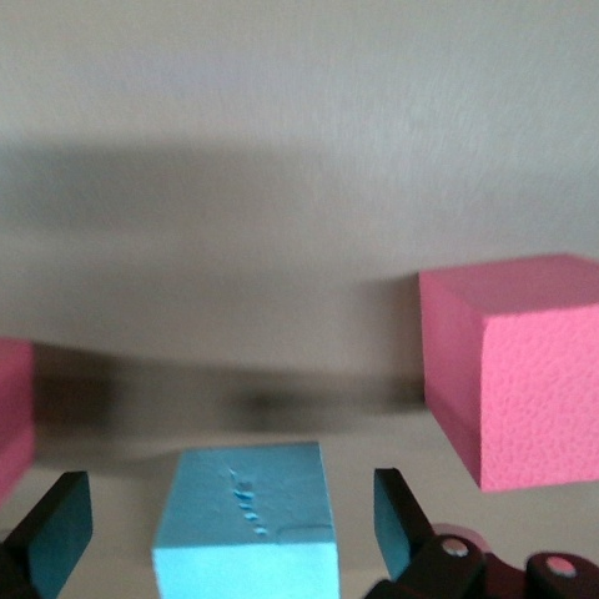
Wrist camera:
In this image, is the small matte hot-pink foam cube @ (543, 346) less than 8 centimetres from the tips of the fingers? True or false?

False.

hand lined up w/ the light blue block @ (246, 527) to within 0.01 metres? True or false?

False.

